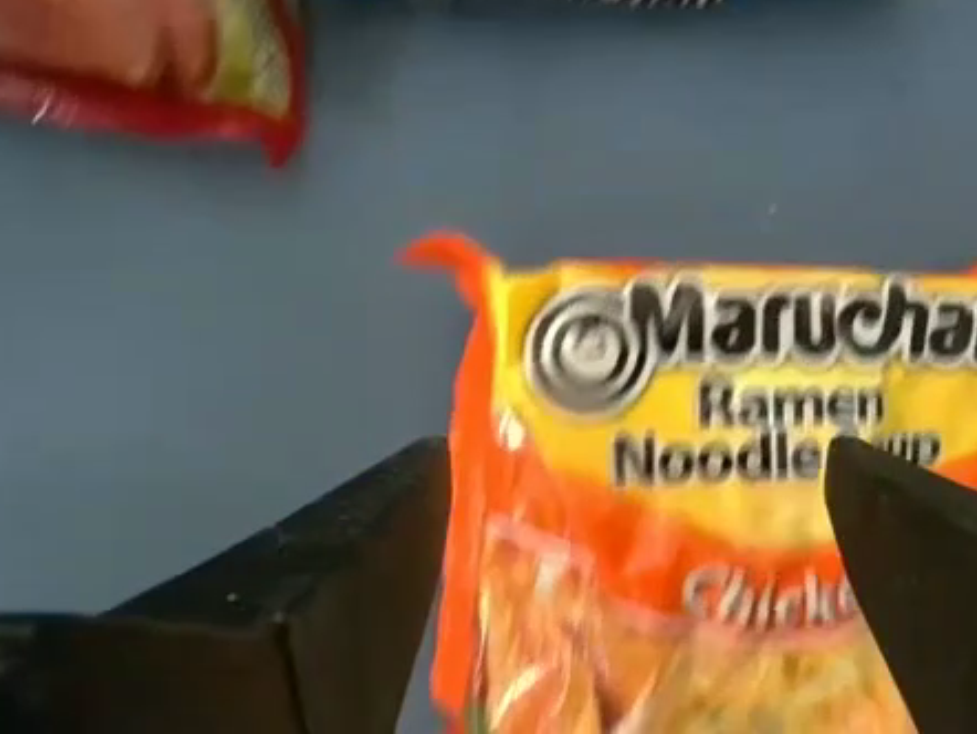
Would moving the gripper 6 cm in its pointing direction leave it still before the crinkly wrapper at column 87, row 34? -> No.
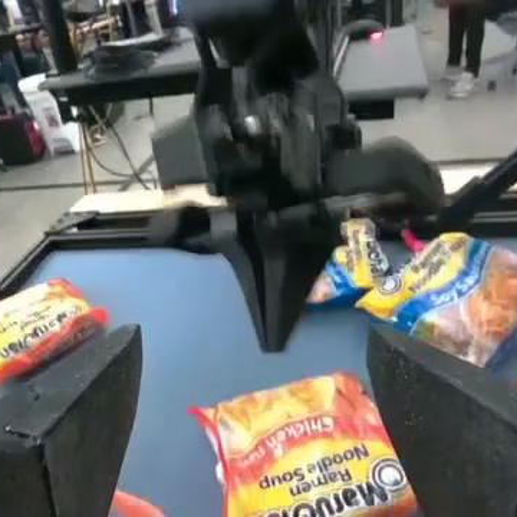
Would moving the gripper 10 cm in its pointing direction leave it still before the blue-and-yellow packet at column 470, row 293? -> Yes.
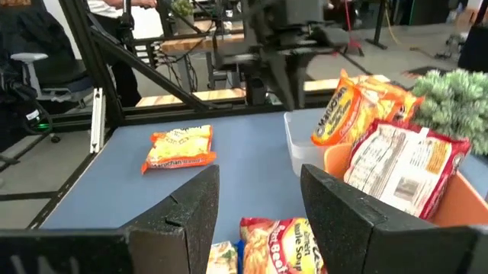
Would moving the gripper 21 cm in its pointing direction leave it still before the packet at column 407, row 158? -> No.
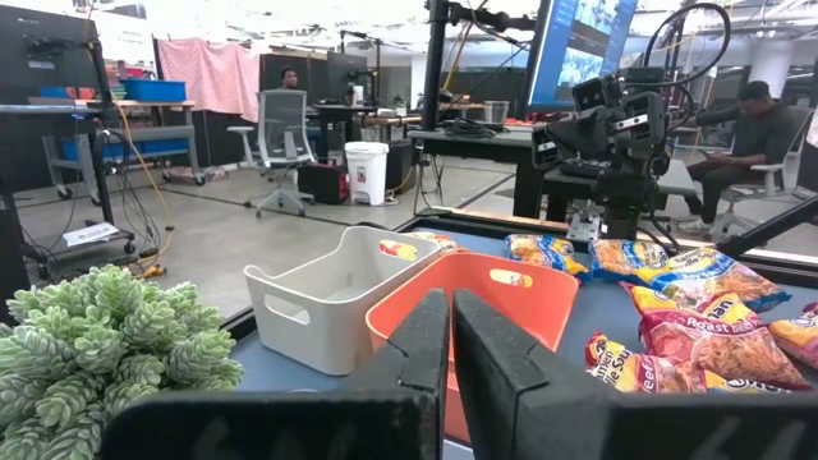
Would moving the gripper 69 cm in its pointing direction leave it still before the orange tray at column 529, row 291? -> No.
